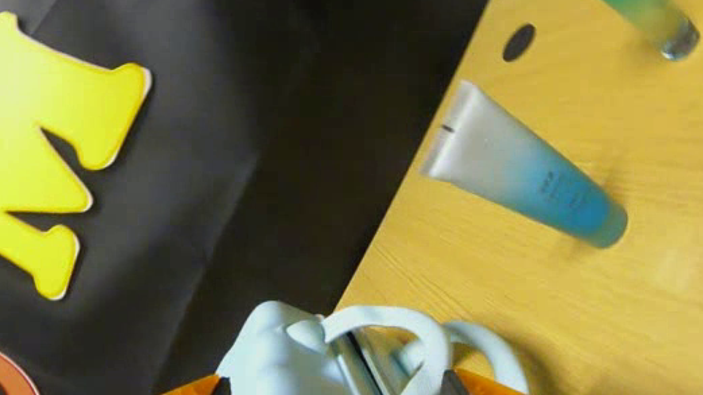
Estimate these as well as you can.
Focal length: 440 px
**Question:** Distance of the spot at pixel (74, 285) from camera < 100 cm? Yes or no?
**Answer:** yes

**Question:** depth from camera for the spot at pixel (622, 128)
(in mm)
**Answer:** 262 mm

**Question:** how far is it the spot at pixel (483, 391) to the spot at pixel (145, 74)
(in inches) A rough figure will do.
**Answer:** 20 in

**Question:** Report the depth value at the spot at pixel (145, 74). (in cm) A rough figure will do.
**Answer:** 46 cm

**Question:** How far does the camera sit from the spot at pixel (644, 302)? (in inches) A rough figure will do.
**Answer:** 8 in

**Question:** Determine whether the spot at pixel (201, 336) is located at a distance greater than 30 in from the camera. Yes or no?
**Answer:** no

